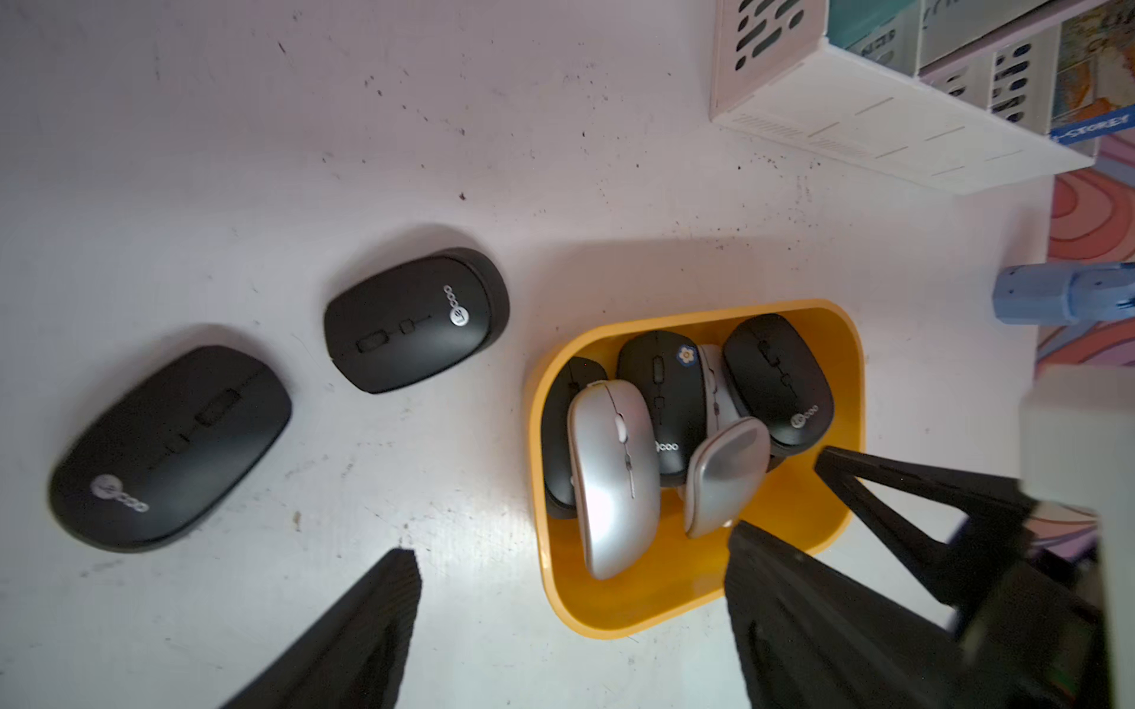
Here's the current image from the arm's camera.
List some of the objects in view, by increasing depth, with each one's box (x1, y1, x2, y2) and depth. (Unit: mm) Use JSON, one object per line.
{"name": "black computer mouse", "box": [49, 346, 291, 552], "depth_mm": 171}
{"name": "black computer mouse", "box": [324, 248, 510, 393], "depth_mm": 206}
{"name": "silver computer mouse", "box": [568, 380, 660, 580], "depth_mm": 220}
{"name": "silver computer mouse", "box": [683, 417, 770, 538], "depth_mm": 240}
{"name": "white plastic basket", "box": [711, 0, 1092, 194], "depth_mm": 242}
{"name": "black computer mouse", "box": [541, 357, 608, 519], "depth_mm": 249}
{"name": "black computer mouse", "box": [617, 330, 706, 487], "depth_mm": 255}
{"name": "black computer mouse", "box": [722, 314, 834, 457], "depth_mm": 263}
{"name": "silver computer mouse", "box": [698, 344, 741, 437], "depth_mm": 265}

